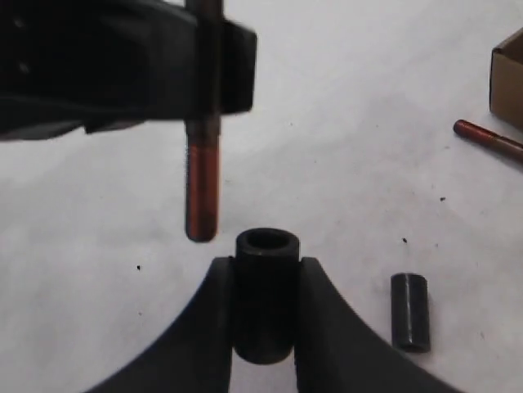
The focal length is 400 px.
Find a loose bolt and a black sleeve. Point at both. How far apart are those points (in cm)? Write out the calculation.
Loose bolt: at (489, 139), depth: about 24.3 cm
Black sleeve: at (266, 299), depth: about 10.3 cm
Gap in the image plane: about 14.6 cm
Depth gap = 24.3 - 10.3 = 14.0 cm
Distance = sqrt(gap in the image plane^2 + depth gap^2) = sqrt(14.6^2 + 14.0^2) = 20.2 cm
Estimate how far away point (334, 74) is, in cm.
33.5
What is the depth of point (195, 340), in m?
0.074
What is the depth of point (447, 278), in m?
0.210
